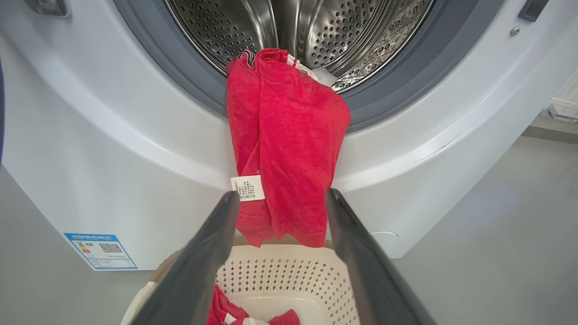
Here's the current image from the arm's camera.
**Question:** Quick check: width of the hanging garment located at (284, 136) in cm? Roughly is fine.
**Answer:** 10 cm

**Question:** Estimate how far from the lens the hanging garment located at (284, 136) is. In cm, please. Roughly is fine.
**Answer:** 19 cm

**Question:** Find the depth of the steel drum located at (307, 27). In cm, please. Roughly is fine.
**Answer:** 48 cm

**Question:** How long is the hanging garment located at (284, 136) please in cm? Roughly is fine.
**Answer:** 21 cm

